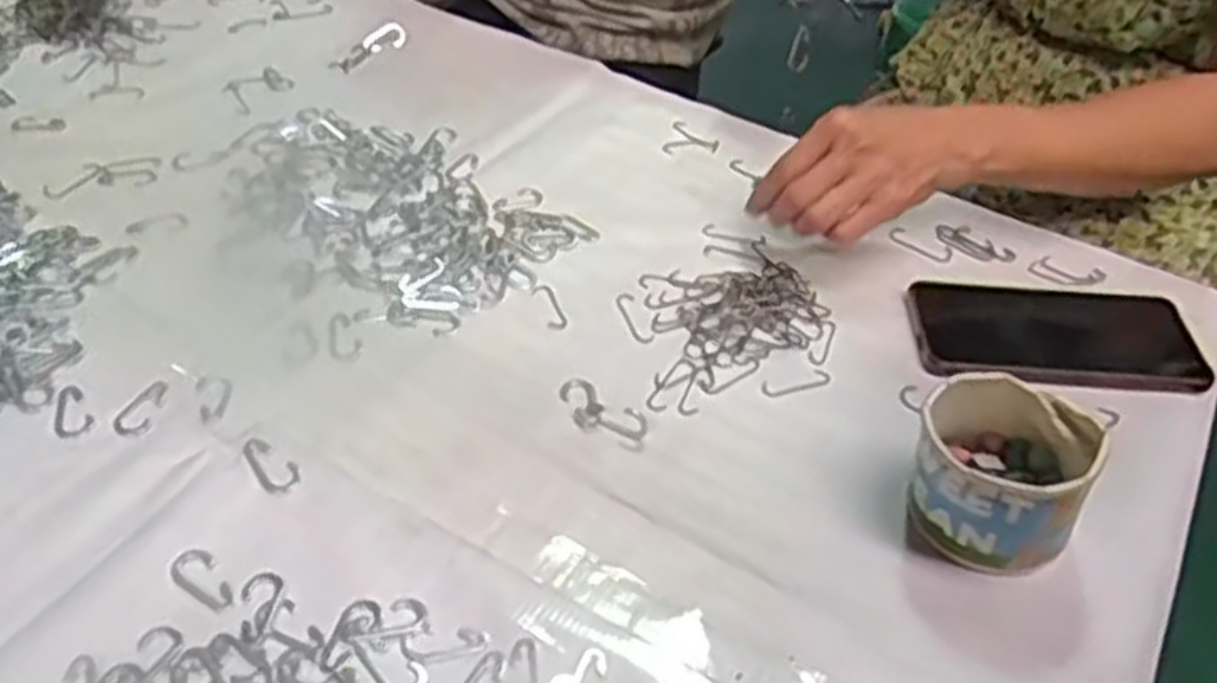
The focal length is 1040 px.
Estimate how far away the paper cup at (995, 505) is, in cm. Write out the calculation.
Edge pixels: (913, 465), (1105, 465)
Actual span ≈ 9.3 cm
Apparent span = 1105 − 913 = 192 px
Depth = focal length × actual span / apparent span = 1040 × 9.3 / 192 = 50.4 cm
